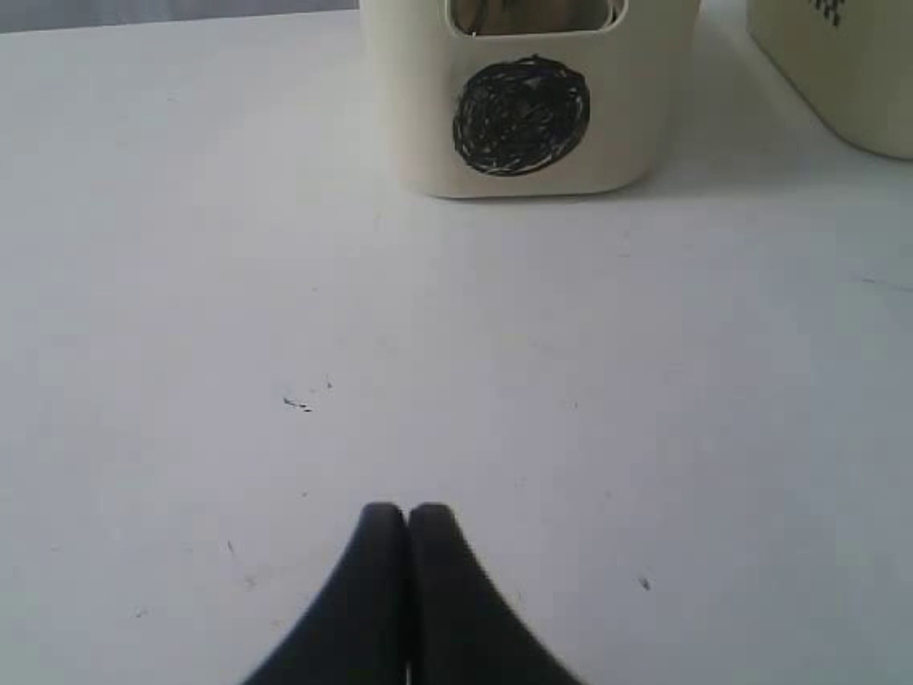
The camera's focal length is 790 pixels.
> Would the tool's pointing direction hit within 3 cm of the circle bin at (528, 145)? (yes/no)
No.
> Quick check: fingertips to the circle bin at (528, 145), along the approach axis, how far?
Around 28.3 cm to go.
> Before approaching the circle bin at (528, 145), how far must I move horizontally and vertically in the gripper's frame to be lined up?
Shift 6.1 cm to the right and 3.1 cm up.
